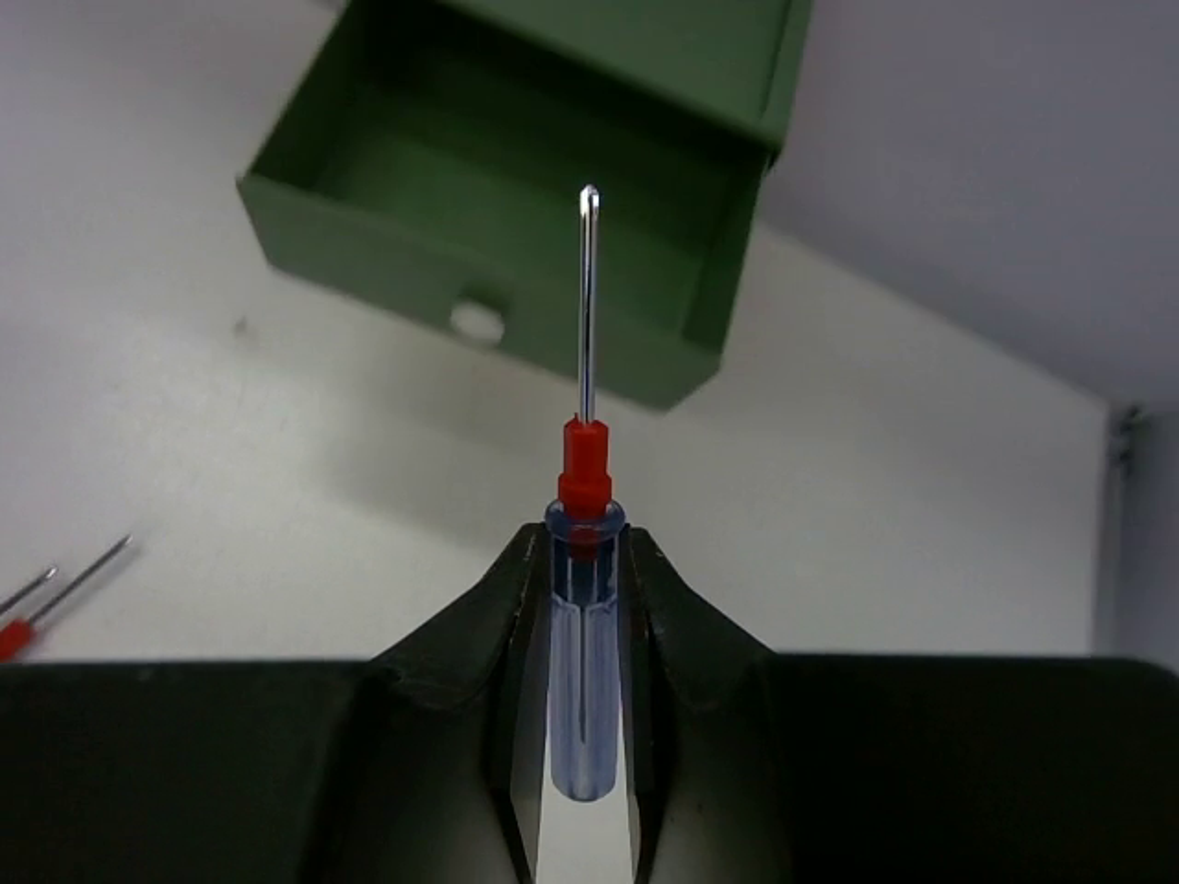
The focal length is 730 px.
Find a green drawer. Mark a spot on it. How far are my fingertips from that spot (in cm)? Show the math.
Where the fingertips would meet: pixel (583, 540), depth ~ 14.9 cm
Green drawer: pixel (419, 174), depth ~ 32.3 cm
Ahead = object depth - fingertip depth = 32.3 - 14.9 = 17.4 cm
Right of the fingertips ~ -7.3 cm
Down from the fingertips ~ -13.9 cm
Distance = sqrt(ahead**2 + right**2 + down**2) = sqrt(17.4**2 + (-7.3)**2 + (-13.9)**2) = 23.4 cm
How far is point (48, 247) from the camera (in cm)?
41.0
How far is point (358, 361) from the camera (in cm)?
43.5
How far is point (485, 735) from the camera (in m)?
0.064
